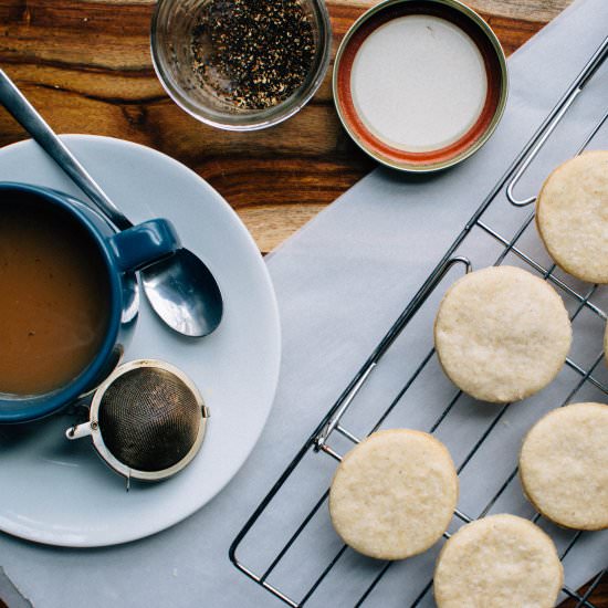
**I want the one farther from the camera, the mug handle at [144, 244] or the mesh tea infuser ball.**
The mesh tea infuser ball.

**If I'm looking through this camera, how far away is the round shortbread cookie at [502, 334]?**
468 millimeters.

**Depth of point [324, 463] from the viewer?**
492 millimeters.

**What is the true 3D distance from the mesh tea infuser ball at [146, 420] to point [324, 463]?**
82 millimeters.

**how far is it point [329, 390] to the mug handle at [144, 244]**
132 millimeters.

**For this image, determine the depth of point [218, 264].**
458 millimeters.

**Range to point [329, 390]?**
493 millimeters.

